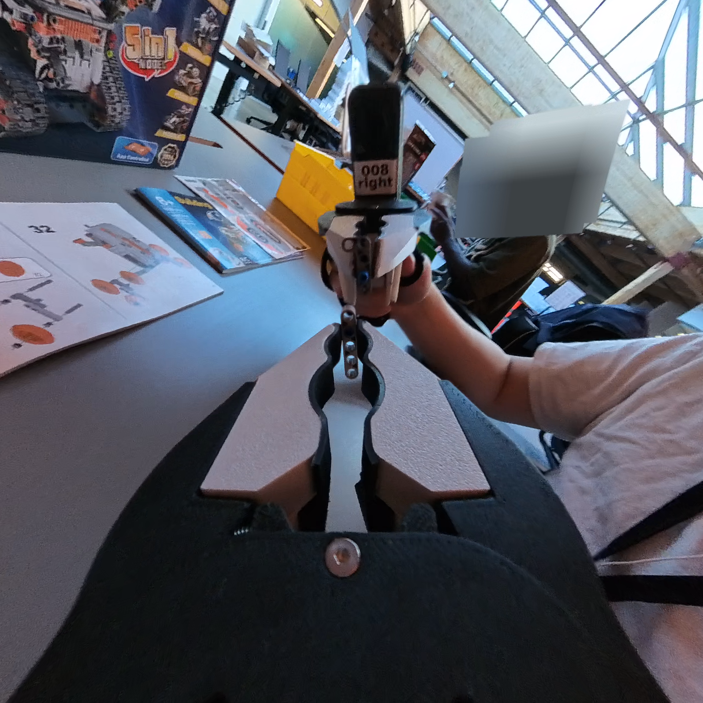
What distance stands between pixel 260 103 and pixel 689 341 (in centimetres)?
599.0

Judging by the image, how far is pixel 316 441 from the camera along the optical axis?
0.075 metres

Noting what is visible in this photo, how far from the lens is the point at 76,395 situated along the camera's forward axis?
0.512ft

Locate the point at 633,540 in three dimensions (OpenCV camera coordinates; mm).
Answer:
(205, 137, 214)

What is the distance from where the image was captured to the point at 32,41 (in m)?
0.204

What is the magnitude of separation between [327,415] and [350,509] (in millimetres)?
80

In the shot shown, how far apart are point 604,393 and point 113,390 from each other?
44.7cm

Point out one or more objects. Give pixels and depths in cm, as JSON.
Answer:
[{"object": "grey table", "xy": [114, 418], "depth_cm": 16.0}, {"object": "open instruction booklet", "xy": [95, 274], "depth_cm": 21.0}, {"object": "toy box", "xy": [95, 76], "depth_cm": 24.5}]

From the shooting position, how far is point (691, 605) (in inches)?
7.12

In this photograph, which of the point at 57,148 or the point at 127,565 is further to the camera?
the point at 57,148

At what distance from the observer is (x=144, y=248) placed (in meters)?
0.260

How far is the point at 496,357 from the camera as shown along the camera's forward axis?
40.4 centimetres

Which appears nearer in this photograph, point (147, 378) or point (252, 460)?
point (252, 460)

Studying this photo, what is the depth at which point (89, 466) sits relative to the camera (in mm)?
140

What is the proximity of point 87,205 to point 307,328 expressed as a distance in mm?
217

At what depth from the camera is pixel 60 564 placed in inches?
4.55

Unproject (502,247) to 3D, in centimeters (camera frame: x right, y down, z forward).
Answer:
(53.0, -36.7, 103.8)

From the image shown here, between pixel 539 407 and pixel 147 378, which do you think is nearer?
pixel 147 378
